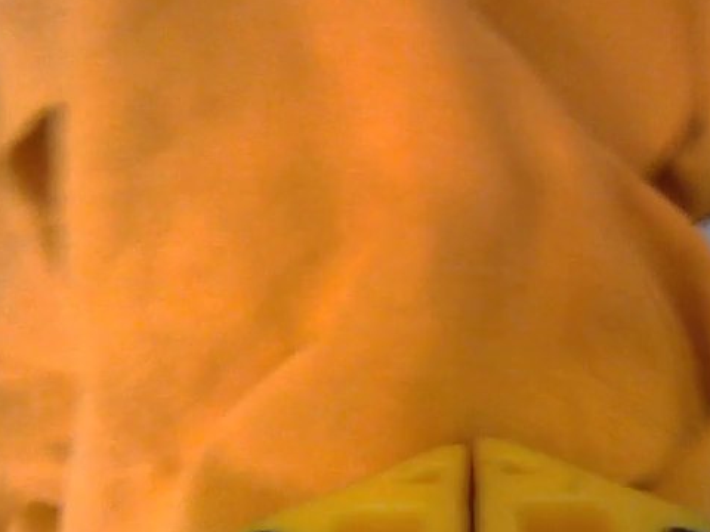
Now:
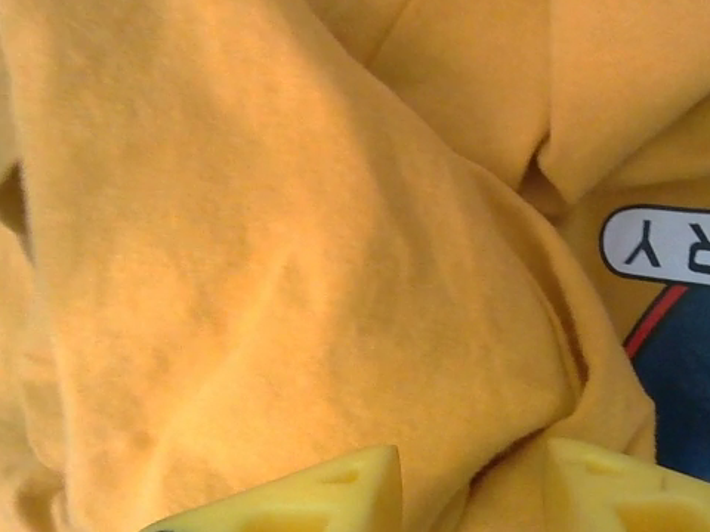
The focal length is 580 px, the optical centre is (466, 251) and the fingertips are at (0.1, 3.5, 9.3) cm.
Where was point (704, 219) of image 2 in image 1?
out of view
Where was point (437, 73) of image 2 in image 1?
[572, 46]
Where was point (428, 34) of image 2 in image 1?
out of view
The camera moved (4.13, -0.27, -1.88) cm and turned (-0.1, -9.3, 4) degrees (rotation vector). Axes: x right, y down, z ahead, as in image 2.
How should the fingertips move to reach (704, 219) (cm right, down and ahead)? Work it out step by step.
Same point in image 1: out of view, so can't triangulate
Estimated depth ≈ 13.8 cm
Right of the camera = (x - centre x) * depth / focal length = (704 - 466) * 13.8 / 580 = 5.7 cm
Down from the camera = (y - centre y) * depth / focal length = (219 - 251) * 13.8 / 580 = -0.8 cm
From the fingertips = (right, down, depth) - fingertips = (5.7, -0.8, 13.8) - (0.1, 3.5, 9.3) = (5.6, -4.3, 4.5) cm
Is that point where the fingertips would close? no
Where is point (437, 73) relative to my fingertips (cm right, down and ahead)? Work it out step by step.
Same point in image 1: (572, 46)
Lens distortion: small
With the camera's turn undone = (572, 46) rotated by (0.1, 9.3, -4) degrees = (658, 26)
Disparity in x = 658 - 437 = 221 px
Pixels from centre = 658 - 466 = 192 px
Depth = (focal length * move right - pixels from centre * move ahead) / disparity = (580 * 4.13 - 192 * (-1.88)) / 221 = (2395.4 - (-360.96)) / 221 = 2756.36 / 221 = 12.5 cm
Right of the camera = (x - centre x) * depth / focal length = (437 - 466) * 12.5 / 580 = -0.6 cm
Down from the camera = (y - centre y) * depth / focal length = (73 - 251) * 12.5 / 580 = -3.8 cm
From the fingertips = (right, down, depth) - fingertips = (-0.6, -3.8, 12.5) - (0.1, 3.5, 9.3) = (-0.7, -7.3, 3.2) cm
Is that point where the fingertips would close? no
